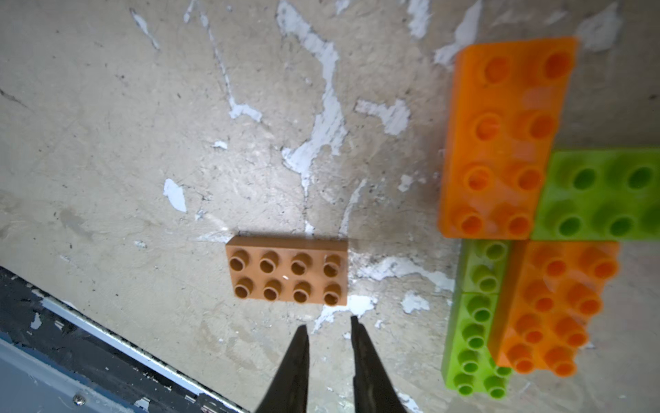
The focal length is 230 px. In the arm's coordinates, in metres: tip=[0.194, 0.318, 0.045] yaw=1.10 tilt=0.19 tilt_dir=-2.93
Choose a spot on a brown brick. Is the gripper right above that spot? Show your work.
Brown brick: pixel (287, 273)
Where the gripper would land: (335, 294)
Gap right in the picture ≈ -0.026 m
Gap up in the picture ≈ 0.009 m
Picture right, in the arm's axes = (cos(yaw), sin(yaw)) = (cos(1.10), sin(1.10)) = (0.454, 0.891)
Picture up, in the arm's axes = (-sin(yaw), cos(yaw)) = (-0.891, 0.454)
Move = gap right × picture right + gap up × picture up = -0.026 × (0.454, 0.891) + 0.009 × (-0.891, 0.454) = (-0.020, -0.019) m
New position = tip + move = (0.194, 0.318) + (-0.020, -0.019) = (0.174, 0.299) m
Length of the move = √((-0.020)² + (-0.019)²) = 0.028 m
Lined up (within 0.02 m)? 0.028 ≥ 0.02, so no
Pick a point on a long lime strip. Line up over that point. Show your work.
Long lime strip: pixel (474, 322)
Where the gripper would land: (335, 294)
Gap right in the picture ≈ 0.068 m
Gap up in the picture ≈ -0.007 m
Picture right, in the arm's axes = (cos(yaw), sin(yaw)) = (cos(1.10), sin(1.10)) = (0.454, 0.891)
Picture up, in the arm's axes = (-sin(yaw), cos(yaw)) = (-0.891, 0.454)
Move = gap right × picture right + gap up × picture up = 0.068 × (0.454, 0.891) + (-0.007) × (-0.891, 0.454) = (0.037, 0.057) m
New position = tip + move = (0.194, 0.318) + (0.037, 0.057) = (0.231, 0.375) m
Length of the move = √(0.037² + 0.057²) = 0.068 m
Lined up before the move (within 0.02 m)? 0.068 ≥ 0.02, so no
